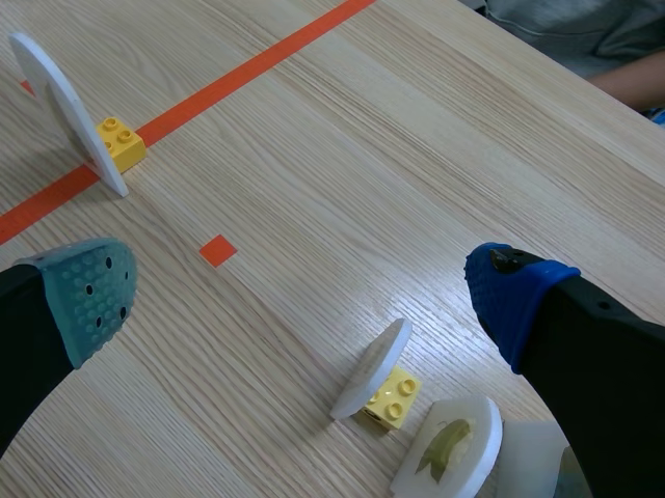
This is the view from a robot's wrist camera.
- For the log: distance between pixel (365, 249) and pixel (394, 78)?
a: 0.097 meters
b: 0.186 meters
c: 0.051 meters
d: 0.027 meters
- b
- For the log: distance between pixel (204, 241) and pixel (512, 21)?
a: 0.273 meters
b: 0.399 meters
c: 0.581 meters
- c
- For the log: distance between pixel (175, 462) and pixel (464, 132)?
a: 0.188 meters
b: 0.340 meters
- b
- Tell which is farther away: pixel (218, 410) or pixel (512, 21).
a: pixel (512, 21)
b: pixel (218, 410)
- a
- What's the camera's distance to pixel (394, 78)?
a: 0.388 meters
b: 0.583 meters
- a
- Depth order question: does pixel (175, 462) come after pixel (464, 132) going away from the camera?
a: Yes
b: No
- b
